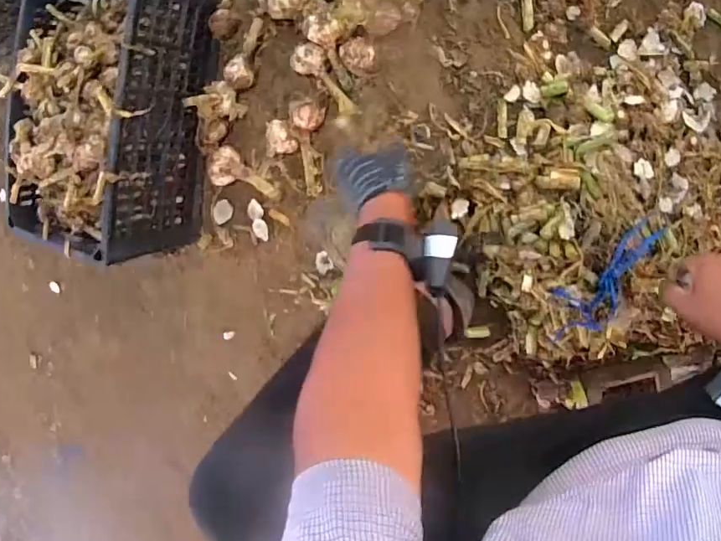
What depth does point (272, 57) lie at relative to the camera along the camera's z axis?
2.356 feet

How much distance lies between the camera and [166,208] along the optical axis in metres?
0.768

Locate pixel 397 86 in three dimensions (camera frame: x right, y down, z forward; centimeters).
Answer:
(5.1, -25.3, 67.8)

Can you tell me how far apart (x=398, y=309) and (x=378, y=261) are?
0.049 metres

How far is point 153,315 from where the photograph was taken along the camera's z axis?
937 mm

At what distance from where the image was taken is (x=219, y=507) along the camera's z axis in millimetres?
398

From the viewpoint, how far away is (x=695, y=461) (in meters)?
0.293

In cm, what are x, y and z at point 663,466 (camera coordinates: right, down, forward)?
(21.2, 14.9, 30.4)

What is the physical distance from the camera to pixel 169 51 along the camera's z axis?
67.0 cm

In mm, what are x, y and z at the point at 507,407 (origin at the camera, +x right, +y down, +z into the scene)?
(223, 216, 752)

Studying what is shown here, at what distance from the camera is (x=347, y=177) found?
1.802 feet

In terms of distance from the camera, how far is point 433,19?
63.9cm

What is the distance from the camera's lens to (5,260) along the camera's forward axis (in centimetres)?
104.6
